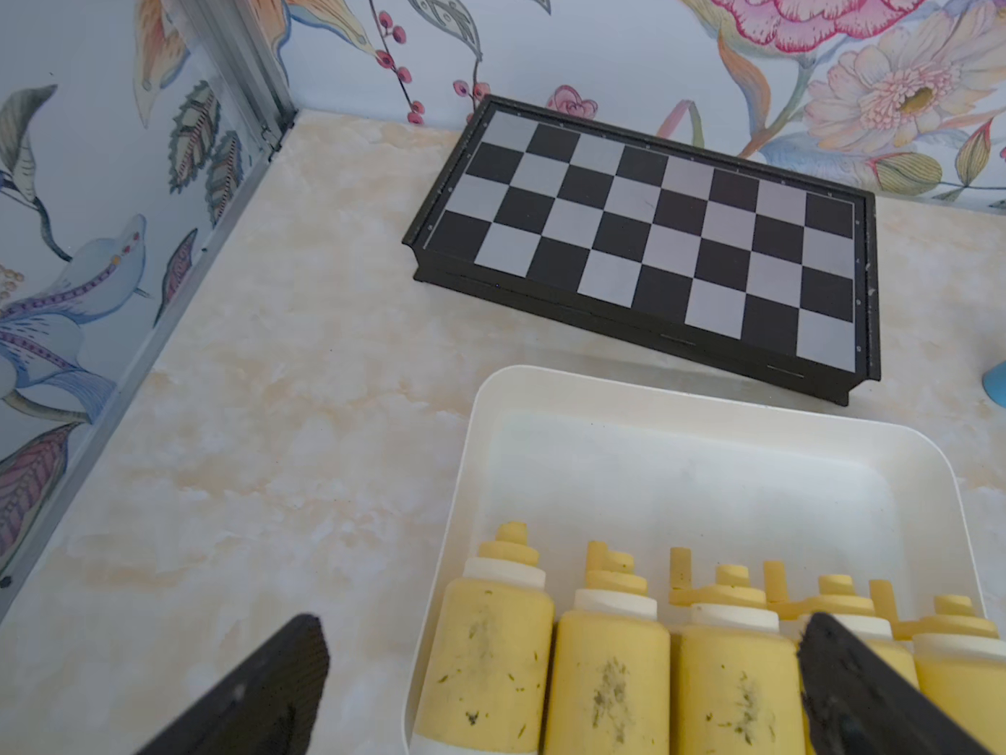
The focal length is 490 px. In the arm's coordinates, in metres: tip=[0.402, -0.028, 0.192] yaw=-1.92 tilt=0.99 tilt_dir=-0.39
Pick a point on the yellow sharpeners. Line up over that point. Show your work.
Yellow sharpeners: at (486, 665)
Going straight down, the gripper lands at: (549, 656)
Offset right in the picture ≈ -0.023 m
Offset up in the picture ≈ -0.003 m
Picture right, in the arm's axes = (cos(yaw), sin(yaw)) = (cos(-1.92), sin(-1.92)) = (-0.342, -0.940)
Picture up, in the arm's axes = (-sin(yaw), cos(yaw)) = (0.940, -0.342)
Move = offset right × picture right + offset up × picture up = -0.023 × (-0.342, -0.940) + (-0.003) × (0.940, -0.342) = (0.005, 0.023) m
Target = tip + move = (0.402, -0.028) + (0.005, 0.023) = (0.407, -0.005) m
Length of the move = √(0.005² + 0.023²) = 0.024 m
Lined up to begin with (within 0.02 m)? 0.024 ≥ 0.02, so no
